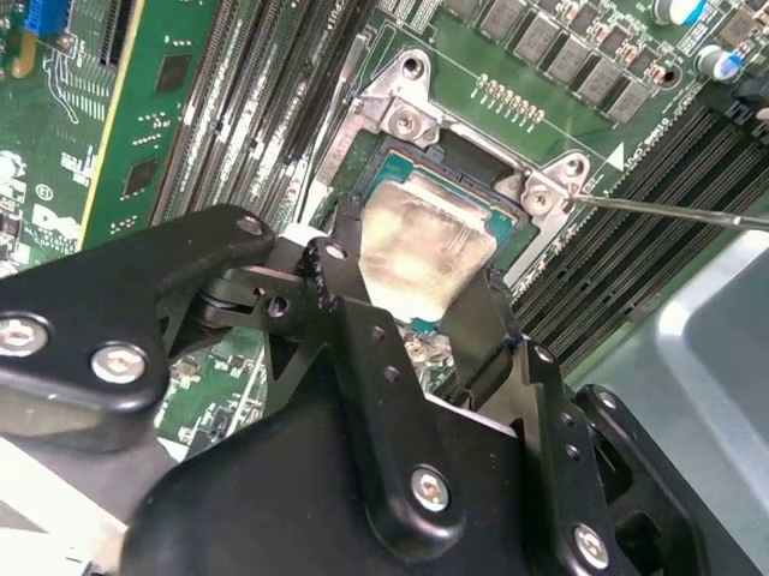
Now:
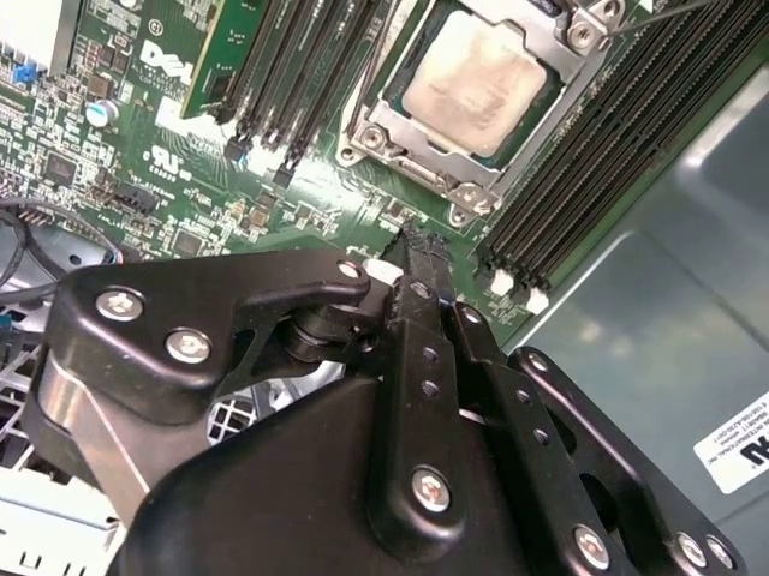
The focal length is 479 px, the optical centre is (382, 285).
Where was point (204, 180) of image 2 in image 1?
hidden
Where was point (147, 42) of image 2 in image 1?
[37, 207]
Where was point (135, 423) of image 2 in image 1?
on the gripper
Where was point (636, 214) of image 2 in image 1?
[609, 367]
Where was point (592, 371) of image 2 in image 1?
hidden
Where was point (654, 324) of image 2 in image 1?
hidden
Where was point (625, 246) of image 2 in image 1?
hidden
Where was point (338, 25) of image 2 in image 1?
[251, 191]
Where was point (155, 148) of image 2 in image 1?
hidden
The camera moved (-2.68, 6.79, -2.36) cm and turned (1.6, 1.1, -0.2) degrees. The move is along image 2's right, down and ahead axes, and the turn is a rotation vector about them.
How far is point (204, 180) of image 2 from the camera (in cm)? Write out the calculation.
Same point in image 1: hidden, so can't triangulate
Depth by eye ~ 20.2 cm
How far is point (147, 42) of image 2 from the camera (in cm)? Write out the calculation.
Same point in image 1: (37, 207)
Lens distortion: small
Corrected for the turn = (37, 207) rotated by (-1.6, -1.1, 0.2) degrees = (25, 218)
Parallax in y = 218 - 42 = 176 px
Pixels from centre = 218 - 285 = -67 px
Depth = (focal length * move down - pixels from centre * move ahead) / parallax = (479 * 6.79 - (-67) * (-2.36)) / 176 = (3252.41 - 158.12) / 176 = 3094.29 / 176 = 17.6 cm
